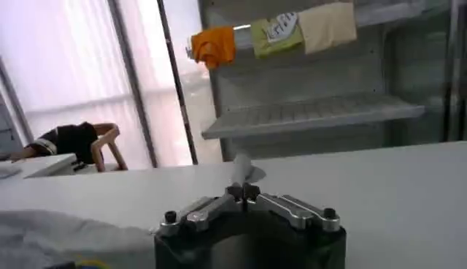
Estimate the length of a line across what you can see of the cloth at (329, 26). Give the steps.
Physical span: about 18.8 cm
Edge pixels: (302, 32), (354, 21)
Apparent span = sqrt((354 - 302)^2 + (32 - 21)^2) = 53 px
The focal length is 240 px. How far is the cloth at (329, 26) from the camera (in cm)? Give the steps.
Depth = focal length * physical span / apparent span = 240 * 18.8 / 53 = 85.1 cm
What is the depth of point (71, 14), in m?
1.776
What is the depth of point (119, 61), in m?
1.803
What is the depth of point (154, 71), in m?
1.754
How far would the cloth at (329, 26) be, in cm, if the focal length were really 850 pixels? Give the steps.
Depth = focal length * physical span / apparent span = 850 * 18.8 / 53 = 301.5 cm
